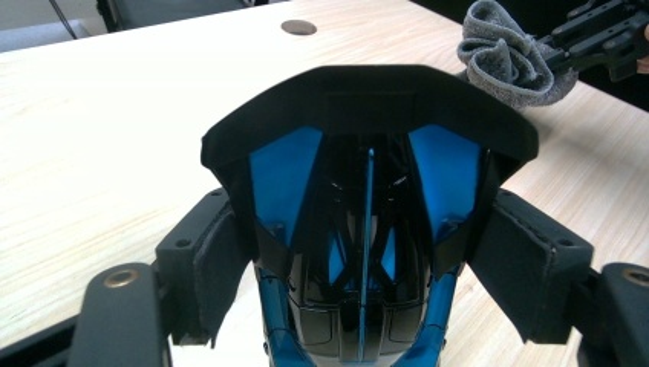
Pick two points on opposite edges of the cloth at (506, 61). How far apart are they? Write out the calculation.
Real size ~ 10.7 cm
Endpoints: (464, 26), (553, 102)
Apparent size = sqrt((553 - 464)**2 + (102 - 26)**2) = 117 px
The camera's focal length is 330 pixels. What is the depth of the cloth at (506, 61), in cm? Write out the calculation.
Depth = focal length * real size / apparent size = 330 * 10.7 / 117 = 30.2 cm
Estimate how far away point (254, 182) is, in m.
0.08
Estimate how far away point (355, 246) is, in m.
0.08
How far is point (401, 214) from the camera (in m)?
0.08
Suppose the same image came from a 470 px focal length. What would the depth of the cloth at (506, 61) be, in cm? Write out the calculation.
Depth = focal length * real size / apparent size = 470 * 10.7 / 117 = 43.0 cm
